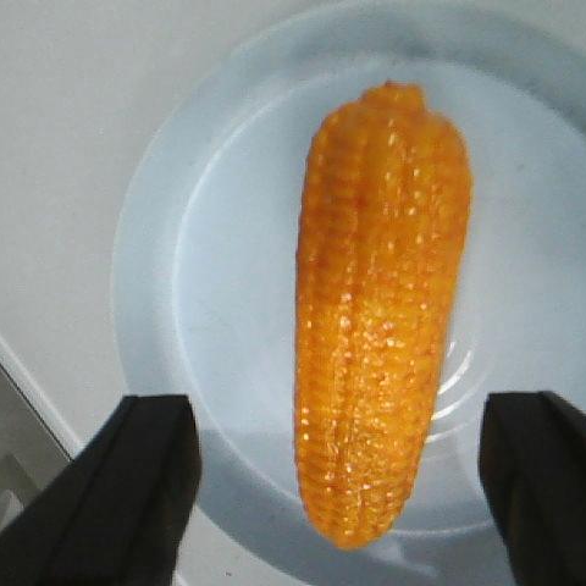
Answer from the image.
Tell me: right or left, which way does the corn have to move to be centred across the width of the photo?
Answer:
Left
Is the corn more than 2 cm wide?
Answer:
Yes
